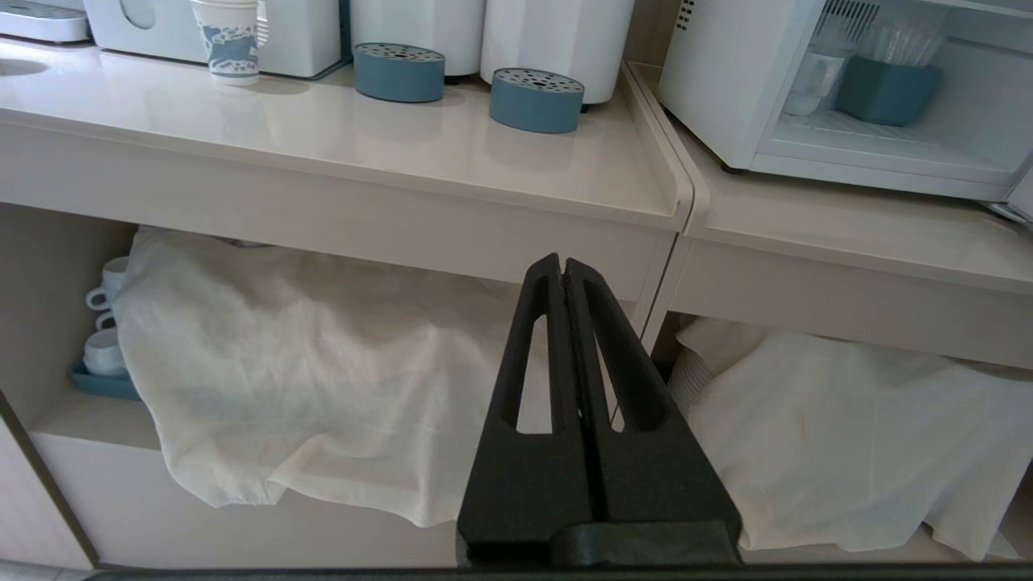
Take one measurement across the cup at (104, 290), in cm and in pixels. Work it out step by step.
Real size: about 10.0 cm
Edges: (93, 309), (126, 256)
Apparent size = sqrt((126 - 93)^2 + (309 - 256)^2) = 62 px
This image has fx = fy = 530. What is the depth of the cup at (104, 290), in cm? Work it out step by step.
Depth = focal length * real size / apparent size = 530 * 10.0 / 62 = 85.5 cm
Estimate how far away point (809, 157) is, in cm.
59.5
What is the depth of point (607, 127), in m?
0.71
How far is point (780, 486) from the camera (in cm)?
78.3
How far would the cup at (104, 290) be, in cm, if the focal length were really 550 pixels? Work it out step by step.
Depth = focal length * real size / apparent size = 550 * 10.0 / 62 = 88.7 cm
